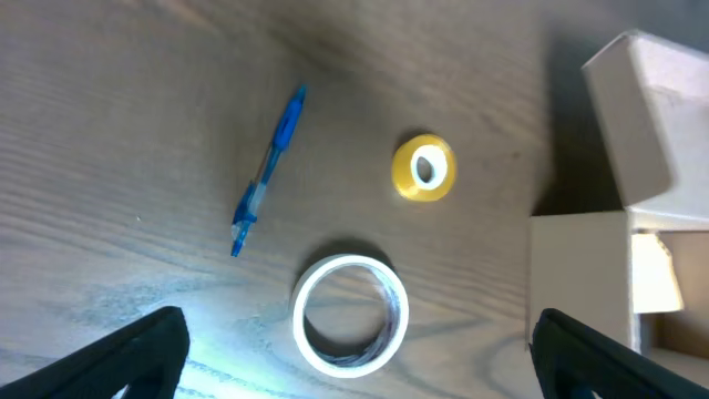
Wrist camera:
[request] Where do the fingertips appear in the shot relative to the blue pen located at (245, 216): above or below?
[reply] The fingertips appear below the blue pen located at (245, 216) in the shot.
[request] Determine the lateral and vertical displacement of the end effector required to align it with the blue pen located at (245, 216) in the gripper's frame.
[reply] Move the gripper 8.2 centimetres left and 5.6 centimetres down.
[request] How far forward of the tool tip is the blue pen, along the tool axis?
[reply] 16.2 centimetres forward.
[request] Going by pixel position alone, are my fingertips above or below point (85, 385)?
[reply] The fingertips appear above point (85, 385) in the photo.
